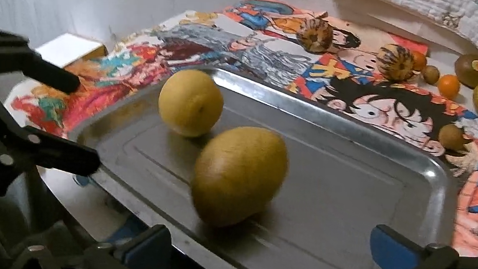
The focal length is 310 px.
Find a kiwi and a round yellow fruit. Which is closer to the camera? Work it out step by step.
Kiwi: pixel (472, 70), depth: about 40.5 cm
Round yellow fruit: pixel (189, 101), depth: about 23.7 cm
Comparison: 23.7 < 40.5
Closer: round yellow fruit
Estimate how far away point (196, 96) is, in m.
0.239
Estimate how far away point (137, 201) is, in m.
0.193
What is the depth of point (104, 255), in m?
0.078
